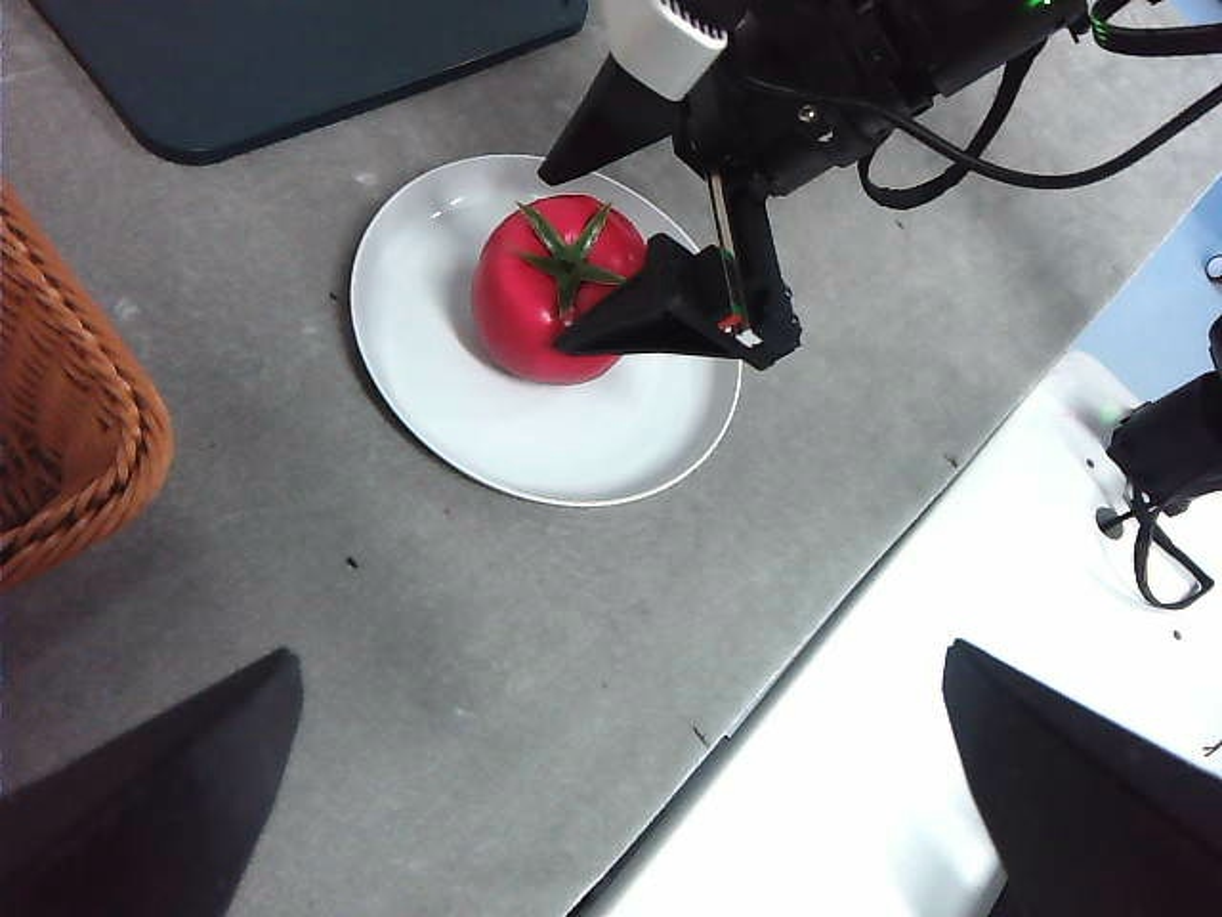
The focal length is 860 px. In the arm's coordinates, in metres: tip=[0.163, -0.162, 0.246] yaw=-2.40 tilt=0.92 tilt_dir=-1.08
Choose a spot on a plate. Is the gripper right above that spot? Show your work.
Plate: at (608, 440)
Where the gripper would land: (437, 845)
Offset right in the image ≈ 0.060 m
Offset up in the image ≈ 0.173 m
Image right, in the arm's axes = (cos(yaw), sin(yaw)) = (cos(-2.40), sin(-2.40)) = (-0.737, -0.675)
Image up, in the arm's axes = (-sin(yaw), cos(yaw)) = (0.675, -0.737)
Move = offset right · image right + offset up · image up = 0.060 · (-0.737, -0.675) + 0.173 · (0.675, -0.737) = (0.073, -0.168) m
New position = tip + move = (0.163, -0.162) + (0.073, -0.168) = (0.236, -0.330) m
Length of the move = √(0.073² + (-0.168)²) = 0.183 m
Lined up (within 0.02 m)? 0.183 ≥ 0.02, so no
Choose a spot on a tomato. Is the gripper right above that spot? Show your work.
Tomato: at (558, 256)
Where the gripper would land: (437, 845)
Offset right in the image ≈ 0.017 m
Offset up in the image ≈ 0.216 m
Image right, in the arm's axes = (cos(yaw), sin(yaw)) = (cos(-2.40), sin(-2.40)) = (-0.737, -0.675)
Image up, in the arm's axes = (-sin(yaw), cos(yaw)) = (0.675, -0.737)
Move = offset right · image right + offset up · image up = 0.017 · (-0.737, -0.675) + 0.216 · (0.675, -0.737) = (0.133, -0.171) m
New position = tip + move = (0.163, -0.162) + (0.133, -0.171) = (0.296, -0.333) m
Length of the move = √(0.133² + (-0.171)²) = 0.217 m
Lined up (within 0.02 m)? 0.217 ≥ 0.02, so no
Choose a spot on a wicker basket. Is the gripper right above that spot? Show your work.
Wicker basket: at (86, 440)
Where the gripper would land: (437, 845)
Offset right in the image ≈ -0.131 m
Offset up in the image ≈ 0.112 m
Image right, in the arm's axes = (cos(yaw), sin(yaw)) = (cos(-2.40), sin(-2.40)) = (-0.737, -0.675)
Image up, in the arm's axes = (-sin(yaw), cos(yaw)) = (0.675, -0.737)
Move = offset right · image right + offset up · image up = -0.131 · (-0.737, -0.675) + 0.112 · (0.675, -0.737) = (0.172, 0.006) m
New position = tip + move = (0.163, -0.162) + (0.172, 0.006) = (0.335, -0.156) m
Length of the move = √(0.172² + 0.006²) = 0.172 m
Lined up (within 0.02 m)? 0.172 ≥ 0.02, so no
